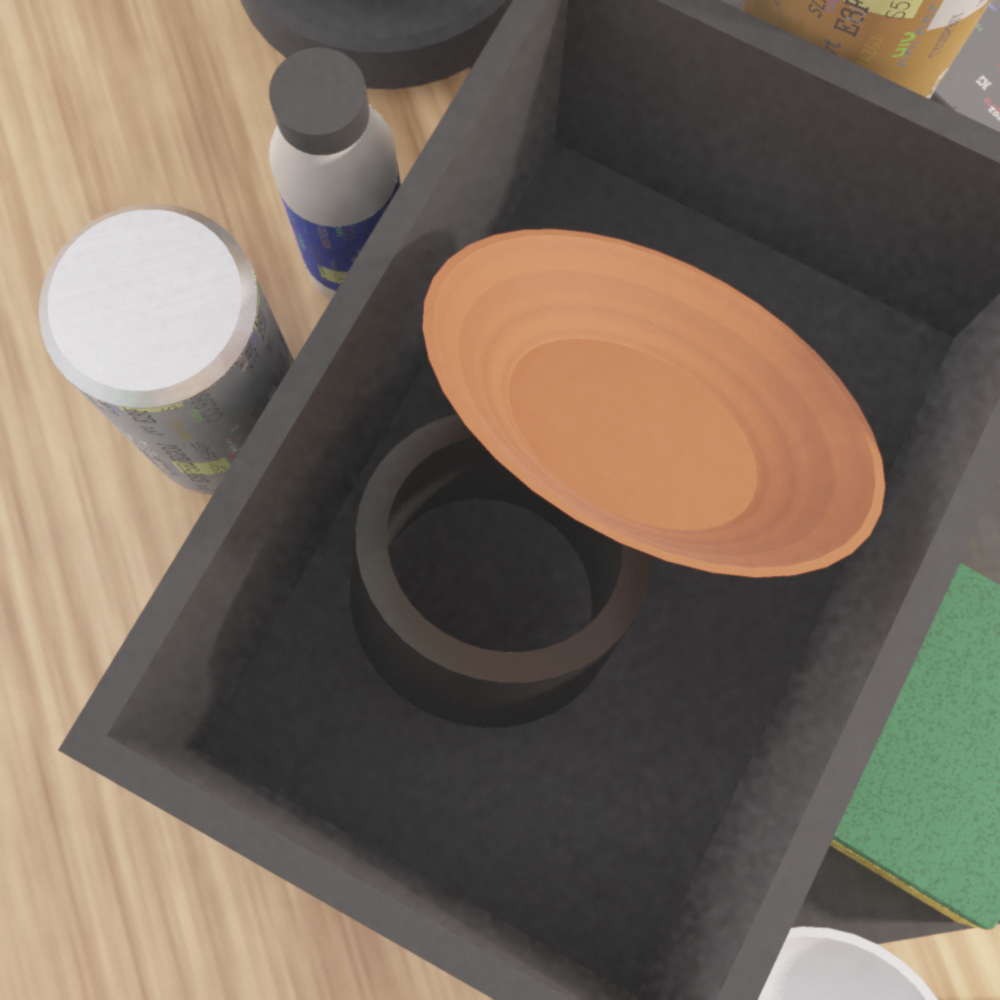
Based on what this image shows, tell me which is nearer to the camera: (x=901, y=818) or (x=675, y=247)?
(x=901, y=818)

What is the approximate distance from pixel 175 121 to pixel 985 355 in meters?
0.334

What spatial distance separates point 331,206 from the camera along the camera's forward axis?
42.4cm

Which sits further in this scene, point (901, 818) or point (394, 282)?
point (901, 818)

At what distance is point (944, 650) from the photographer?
17.84 inches

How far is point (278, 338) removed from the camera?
424mm

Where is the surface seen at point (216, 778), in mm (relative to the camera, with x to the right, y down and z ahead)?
(-90, 88, 401)

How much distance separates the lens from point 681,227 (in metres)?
0.516

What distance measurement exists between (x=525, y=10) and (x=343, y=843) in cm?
27.6

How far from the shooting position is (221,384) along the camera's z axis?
1.260 feet

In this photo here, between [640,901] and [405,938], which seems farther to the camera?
[640,901]

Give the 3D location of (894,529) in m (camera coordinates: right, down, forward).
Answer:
(0.133, 0.010, 0.428)

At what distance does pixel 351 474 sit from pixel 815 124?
20.6 cm

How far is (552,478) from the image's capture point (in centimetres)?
34.7

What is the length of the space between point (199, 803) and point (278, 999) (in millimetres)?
138

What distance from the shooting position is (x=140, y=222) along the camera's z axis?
38.7 centimetres

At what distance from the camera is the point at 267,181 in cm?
52.3
